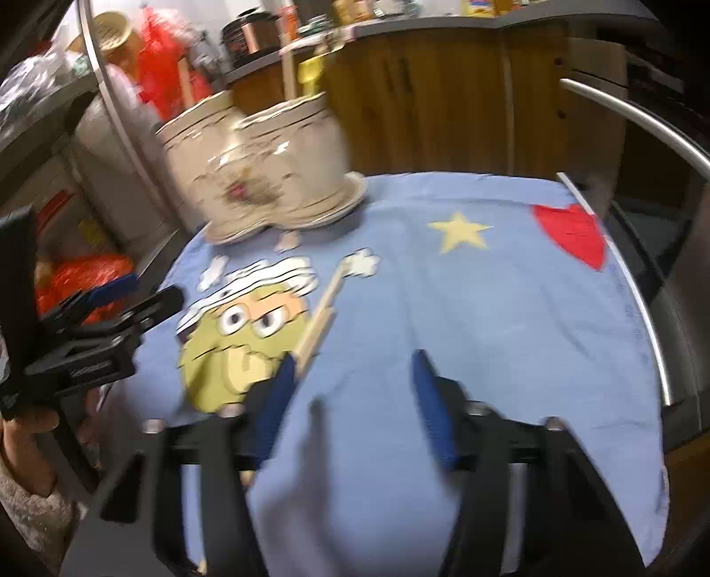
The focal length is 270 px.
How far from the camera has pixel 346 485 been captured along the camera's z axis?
0.10m

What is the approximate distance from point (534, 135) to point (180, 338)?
0.92 meters

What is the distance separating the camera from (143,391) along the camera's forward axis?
0.17m

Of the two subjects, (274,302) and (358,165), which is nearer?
(274,302)

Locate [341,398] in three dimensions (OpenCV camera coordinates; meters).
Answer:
(-0.006, 0.057, 0.138)

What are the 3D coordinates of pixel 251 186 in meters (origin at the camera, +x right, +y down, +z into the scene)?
(-0.085, -0.089, 0.210)

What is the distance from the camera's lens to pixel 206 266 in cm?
26.3

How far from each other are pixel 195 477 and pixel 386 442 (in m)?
0.12

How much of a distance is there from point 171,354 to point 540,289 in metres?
0.28

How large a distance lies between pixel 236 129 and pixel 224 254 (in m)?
0.13

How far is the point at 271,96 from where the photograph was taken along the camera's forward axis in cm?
85.6

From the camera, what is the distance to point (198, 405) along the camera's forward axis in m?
0.15

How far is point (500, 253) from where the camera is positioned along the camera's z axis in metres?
0.17

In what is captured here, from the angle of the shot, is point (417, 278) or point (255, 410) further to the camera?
point (417, 278)

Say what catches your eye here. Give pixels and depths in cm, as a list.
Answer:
- chopsticks [322, 318]: 17.9 cm

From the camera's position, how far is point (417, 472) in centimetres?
10.3

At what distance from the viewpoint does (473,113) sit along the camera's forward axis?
0.77 metres

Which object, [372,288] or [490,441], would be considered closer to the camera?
[490,441]
